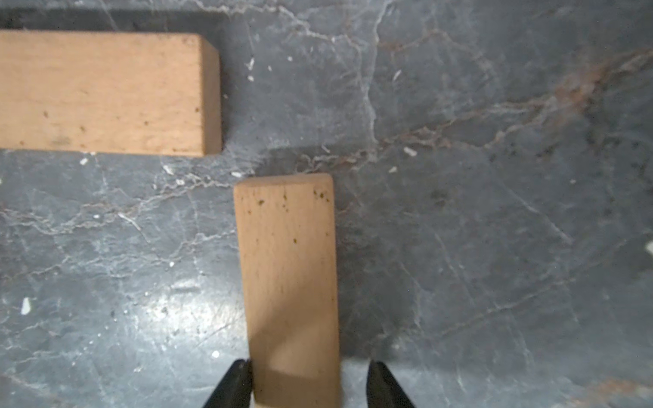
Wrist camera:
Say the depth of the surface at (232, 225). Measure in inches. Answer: 3.9 inches
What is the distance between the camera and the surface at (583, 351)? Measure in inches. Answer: 4.3 inches
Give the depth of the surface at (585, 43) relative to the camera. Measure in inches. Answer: 3.6 inches
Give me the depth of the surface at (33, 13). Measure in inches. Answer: 3.5 inches
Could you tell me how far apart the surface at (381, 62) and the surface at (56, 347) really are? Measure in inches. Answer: 6.2 inches
